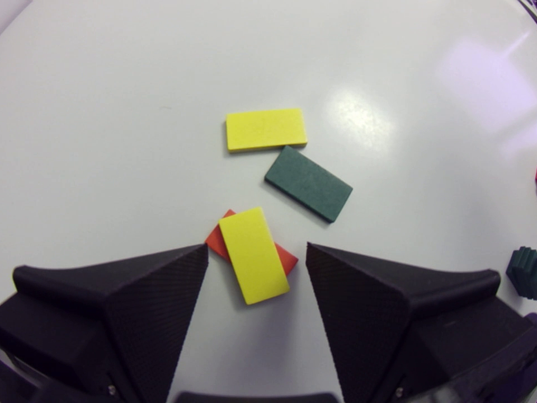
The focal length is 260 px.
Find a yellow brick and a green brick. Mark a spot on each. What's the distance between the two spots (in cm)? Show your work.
Yellow brick: at (254, 263), depth ~ 11.1 cm
Green brick: at (309, 183), depth ~ 12.5 cm
Gap across the image ~ 4.5 cm
Depth gap = 12.5 - 11.1 = 1.4 cm
Distance = sqrt(gap across the image**2 + depth gap**2) = sqrt(4.5**2 + 1.4**2) = 4.7 cm
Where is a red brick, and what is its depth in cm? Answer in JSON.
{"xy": [216, 242], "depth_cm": 11.9}
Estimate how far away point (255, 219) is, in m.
0.12
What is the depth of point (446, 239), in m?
0.12
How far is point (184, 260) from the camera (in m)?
0.09
